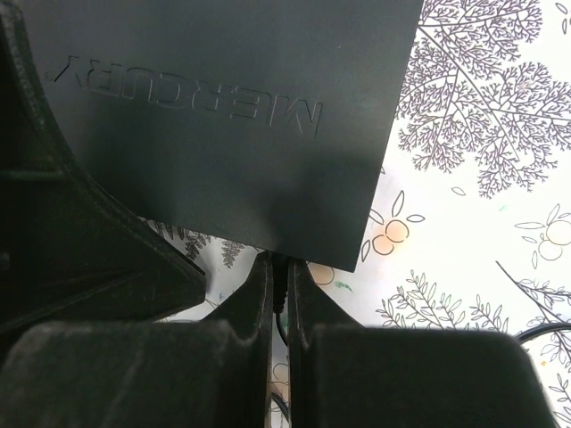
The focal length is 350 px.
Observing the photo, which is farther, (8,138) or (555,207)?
(555,207)

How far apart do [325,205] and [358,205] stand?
0.037 feet

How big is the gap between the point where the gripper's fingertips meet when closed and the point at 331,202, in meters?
0.040

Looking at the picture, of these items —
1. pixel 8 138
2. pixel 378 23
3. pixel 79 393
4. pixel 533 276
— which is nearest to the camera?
pixel 79 393

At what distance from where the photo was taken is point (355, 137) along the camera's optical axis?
0.387 feet

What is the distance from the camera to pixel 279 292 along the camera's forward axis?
141 millimetres

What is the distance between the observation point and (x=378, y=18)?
114mm

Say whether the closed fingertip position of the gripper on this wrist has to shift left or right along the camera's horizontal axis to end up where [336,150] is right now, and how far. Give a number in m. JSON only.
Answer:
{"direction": "right", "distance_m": 0.019}

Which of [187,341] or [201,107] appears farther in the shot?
[201,107]

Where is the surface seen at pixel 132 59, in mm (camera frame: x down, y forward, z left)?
(-55, 121, 53)

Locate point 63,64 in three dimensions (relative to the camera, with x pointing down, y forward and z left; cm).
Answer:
(-5.4, 12.2, 7.8)

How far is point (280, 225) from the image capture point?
12.6 cm

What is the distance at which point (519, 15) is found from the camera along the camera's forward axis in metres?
0.127

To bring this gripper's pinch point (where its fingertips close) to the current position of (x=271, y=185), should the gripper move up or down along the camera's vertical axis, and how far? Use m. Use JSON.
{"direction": "up", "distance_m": 0.031}

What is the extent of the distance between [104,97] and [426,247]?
0.134 m

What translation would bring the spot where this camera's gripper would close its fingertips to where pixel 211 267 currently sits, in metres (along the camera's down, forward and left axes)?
(0.003, 0.010, 0.032)

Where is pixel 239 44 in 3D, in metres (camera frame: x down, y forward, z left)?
(-0.060, 0.119, 0.016)

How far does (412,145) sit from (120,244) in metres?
0.113

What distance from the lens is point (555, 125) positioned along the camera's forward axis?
129mm

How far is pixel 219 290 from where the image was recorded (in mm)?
160

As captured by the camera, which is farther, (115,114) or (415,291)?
(415,291)

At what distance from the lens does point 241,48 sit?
0.119 metres

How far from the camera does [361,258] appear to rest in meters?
0.147

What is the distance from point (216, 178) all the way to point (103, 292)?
54 mm

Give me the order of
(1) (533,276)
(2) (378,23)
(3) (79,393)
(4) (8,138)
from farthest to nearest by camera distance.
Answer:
(1) (533,276)
(2) (378,23)
(4) (8,138)
(3) (79,393)

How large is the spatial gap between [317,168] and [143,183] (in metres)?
0.063

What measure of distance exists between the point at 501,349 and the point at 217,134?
11.1cm
